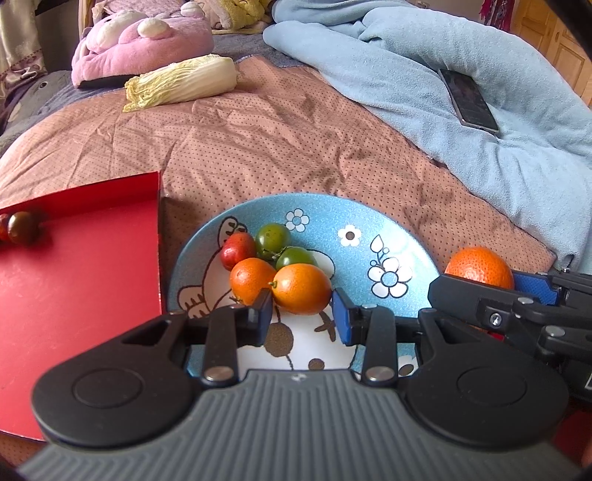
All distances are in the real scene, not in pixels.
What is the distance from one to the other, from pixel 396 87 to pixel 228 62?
28.3 centimetres

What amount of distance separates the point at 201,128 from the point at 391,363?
14.32 inches

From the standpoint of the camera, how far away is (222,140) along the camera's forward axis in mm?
328

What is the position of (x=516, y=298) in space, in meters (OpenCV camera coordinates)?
(0.084, 0.027, 0.080)

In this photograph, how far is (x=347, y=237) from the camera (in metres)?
0.254

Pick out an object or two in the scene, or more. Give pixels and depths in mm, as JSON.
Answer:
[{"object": "dark smartphone", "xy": [468, 100], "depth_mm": 374}, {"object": "pink dotted bedsheet", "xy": [278, 148], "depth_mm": 329}]

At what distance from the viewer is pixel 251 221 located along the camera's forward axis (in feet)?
0.808

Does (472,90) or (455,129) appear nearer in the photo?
(455,129)

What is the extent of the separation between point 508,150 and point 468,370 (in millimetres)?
419

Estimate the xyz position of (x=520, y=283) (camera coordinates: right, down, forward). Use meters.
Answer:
(0.119, 0.030, 0.111)

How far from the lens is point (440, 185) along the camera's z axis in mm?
324

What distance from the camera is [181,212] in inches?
10.14

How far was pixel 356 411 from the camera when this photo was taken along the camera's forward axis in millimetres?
47

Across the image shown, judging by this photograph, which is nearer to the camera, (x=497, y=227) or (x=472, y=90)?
(x=497, y=227)

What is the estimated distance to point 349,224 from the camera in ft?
0.840

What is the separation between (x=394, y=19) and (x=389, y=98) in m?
0.219

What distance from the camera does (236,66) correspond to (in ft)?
1.707

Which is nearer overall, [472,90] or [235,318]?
[235,318]
